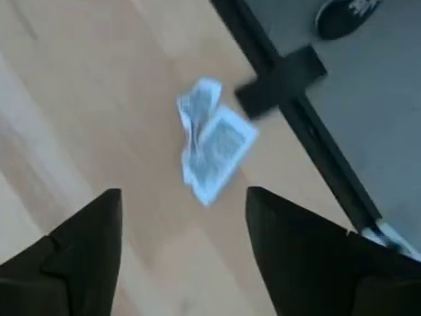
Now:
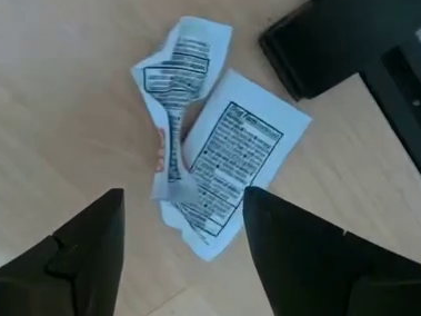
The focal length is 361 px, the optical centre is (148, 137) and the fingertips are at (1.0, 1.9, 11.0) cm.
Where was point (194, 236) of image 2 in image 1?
[199, 187]
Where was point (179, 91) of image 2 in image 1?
[197, 112]
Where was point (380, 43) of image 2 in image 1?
[287, 96]
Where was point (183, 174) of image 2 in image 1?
[198, 151]
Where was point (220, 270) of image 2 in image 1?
[215, 213]
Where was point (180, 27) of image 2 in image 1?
[198, 83]
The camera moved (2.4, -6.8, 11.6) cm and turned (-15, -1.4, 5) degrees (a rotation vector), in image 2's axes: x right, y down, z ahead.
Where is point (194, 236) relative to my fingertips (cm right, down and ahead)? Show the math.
Same point in image 1: (199, 187)
Lens distortion: small
With the camera's turn undone = (199, 187) rotated by (15, 1.4, -5) degrees = (208, 87)
Disparity in y = 87 − 236 = -149 px
Pixels from centre = 87 − 137 = -50 px
Depth = (focal length × move down − pixels from centre × move ahead) ÷ disparity = (361 × (-6.8) − (-50) × 11.6) ÷ (-149) = (-2454.8 − (-580)) ÷ (-149) = -1874.8 ÷ (-149) = 12.6 cm
Right of the camera = (x − centre x) × depth ÷ focal length = (194 − 148) × 12.6 ÷ 361 = 1.6 cm
Down from the camera = (y − centre y) × depth ÷ focal length = (236 − 137) × 12.6 ÷ 361 = 3.5 cm
Offset = (right, down, depth) − fingertips = (1.6, 3.5, 12.6) − (1.0, 1.9, 11.0) = (0.6, 1.6, 1.6) cm
Is that point where the fingertips would close? no
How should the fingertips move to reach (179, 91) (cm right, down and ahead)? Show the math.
Same point in image 1: (197, 112)
Lens distortion: small
With the camera's turn undone = (197, 112) rotated by (15, 1.4, -5) degrees = (202, 8)
Disparity in y = 8 − 91 = -83 px
Pixels from centre = 8 − 137 = -129 px
Depth = (focal length × move down − pixels from centre × move ahead) ÷ disparity = (361 × (-6.8) − (-129) × 11.6) ÷ (-83) = (-2454.8 − (-1496.4)) ÷ (-83) = -958.4 ÷ (-83) = 11.5 cm
Right of the camera = (x − centre x) × depth ÷ focal length = (179 − 148) × 11.5 ÷ 361 = 1.0 cm
Down from the camera = (y − centre y) × depth ÷ focal length = (91 − 137) × 11.5 ÷ 361 = -1.5 cm
Offset = (right, down, depth) − fingertips = (1.0, -1.5, 11.5) − (1.0, 1.9, 11.0) = (0.0, -3.4, 0.5) cm
Is that point where the fingertips would close? no
